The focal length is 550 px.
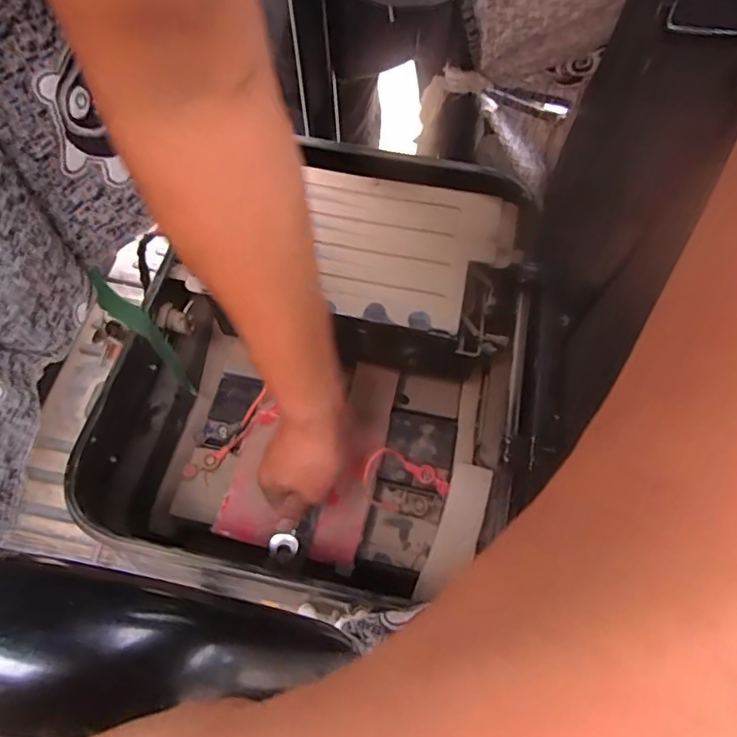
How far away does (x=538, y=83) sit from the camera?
467 mm

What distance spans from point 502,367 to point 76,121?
15.67 inches

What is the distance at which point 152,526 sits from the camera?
55.4 cm

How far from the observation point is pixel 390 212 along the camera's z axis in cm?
52.5

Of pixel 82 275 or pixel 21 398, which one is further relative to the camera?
pixel 82 275

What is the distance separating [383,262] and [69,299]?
0.26 meters

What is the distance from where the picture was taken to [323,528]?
0.51m

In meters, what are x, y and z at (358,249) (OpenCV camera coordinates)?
(-0.009, -0.109, 0.503)

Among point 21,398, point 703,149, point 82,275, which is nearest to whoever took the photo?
point 703,149

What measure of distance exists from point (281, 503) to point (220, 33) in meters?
0.34

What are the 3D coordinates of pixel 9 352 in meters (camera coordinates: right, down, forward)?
(-0.216, -0.010, 0.332)

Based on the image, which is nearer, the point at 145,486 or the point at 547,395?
the point at 547,395

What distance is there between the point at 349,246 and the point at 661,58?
27.6cm

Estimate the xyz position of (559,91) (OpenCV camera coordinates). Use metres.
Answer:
(0.162, -0.235, 0.468)

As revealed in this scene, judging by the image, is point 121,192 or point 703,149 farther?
point 121,192

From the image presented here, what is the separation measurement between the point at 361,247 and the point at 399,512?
250mm

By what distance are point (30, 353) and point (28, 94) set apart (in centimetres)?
15.2

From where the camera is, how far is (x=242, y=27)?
10.18 inches

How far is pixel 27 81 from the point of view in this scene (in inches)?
12.38

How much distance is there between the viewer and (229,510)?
51.8 centimetres

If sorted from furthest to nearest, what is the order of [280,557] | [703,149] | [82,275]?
[280,557]
[82,275]
[703,149]

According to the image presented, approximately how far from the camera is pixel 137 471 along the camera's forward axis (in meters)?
0.52

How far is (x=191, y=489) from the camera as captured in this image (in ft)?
1.75
